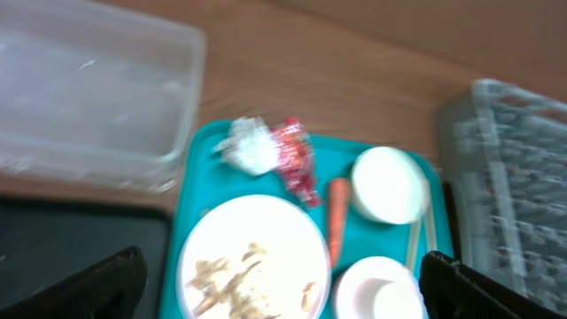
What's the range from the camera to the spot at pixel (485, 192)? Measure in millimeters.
442mm
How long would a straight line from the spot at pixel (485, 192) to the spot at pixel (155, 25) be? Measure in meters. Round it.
0.53m
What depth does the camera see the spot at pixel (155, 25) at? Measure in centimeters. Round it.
35cm
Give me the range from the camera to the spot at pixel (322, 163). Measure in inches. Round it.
18in
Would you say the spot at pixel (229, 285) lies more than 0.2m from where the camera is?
yep
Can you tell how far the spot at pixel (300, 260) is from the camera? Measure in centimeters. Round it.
39cm
